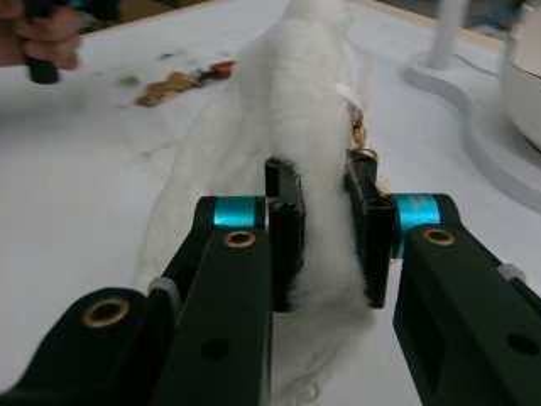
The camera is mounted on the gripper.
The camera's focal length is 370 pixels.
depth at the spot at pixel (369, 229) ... 3.5 inches
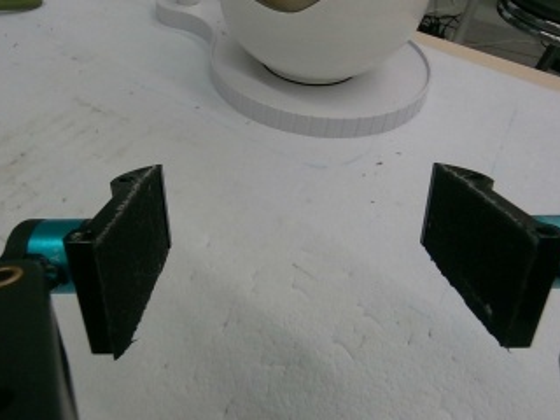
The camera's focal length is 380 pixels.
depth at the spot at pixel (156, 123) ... 9.5 inches
